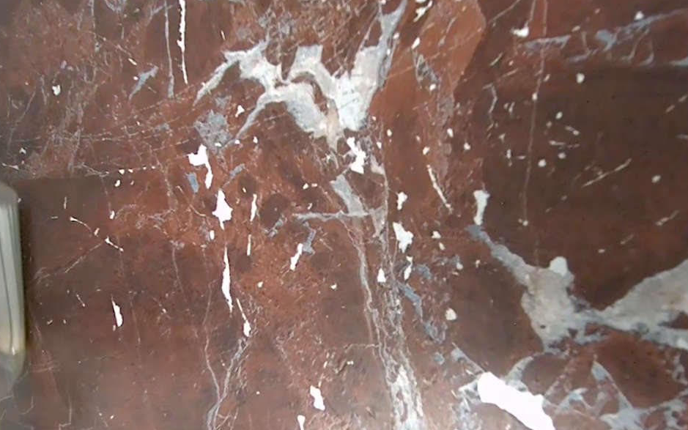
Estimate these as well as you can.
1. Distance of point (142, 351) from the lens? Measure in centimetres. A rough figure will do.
around 23 cm
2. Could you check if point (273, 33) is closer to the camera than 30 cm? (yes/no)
yes
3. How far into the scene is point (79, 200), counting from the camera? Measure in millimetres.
around 259 mm
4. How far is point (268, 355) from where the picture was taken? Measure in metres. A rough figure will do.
around 0.20 m
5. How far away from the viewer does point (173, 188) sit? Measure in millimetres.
around 225 mm
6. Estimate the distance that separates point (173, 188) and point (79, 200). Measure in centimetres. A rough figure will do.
around 7 cm
